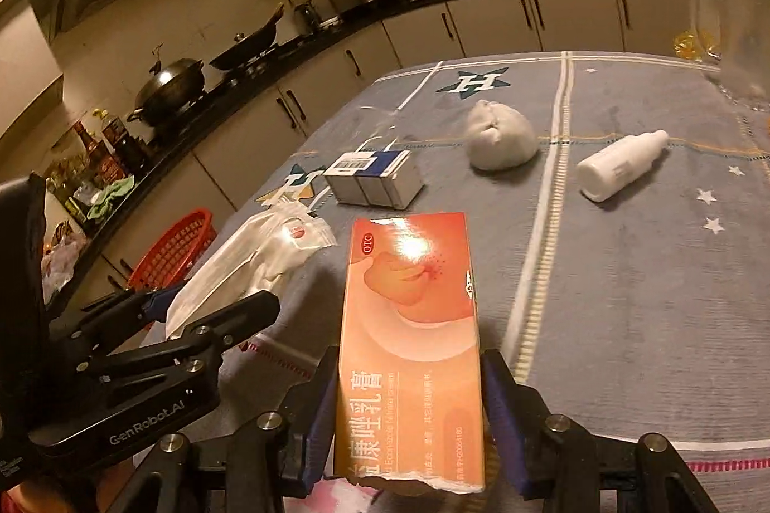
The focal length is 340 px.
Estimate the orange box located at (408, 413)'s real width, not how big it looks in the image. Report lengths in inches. 1.8 in
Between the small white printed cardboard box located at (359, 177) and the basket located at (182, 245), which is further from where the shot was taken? The basket
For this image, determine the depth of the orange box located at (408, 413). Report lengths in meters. 0.098 m
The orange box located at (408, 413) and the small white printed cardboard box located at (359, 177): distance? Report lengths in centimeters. 20.6 cm
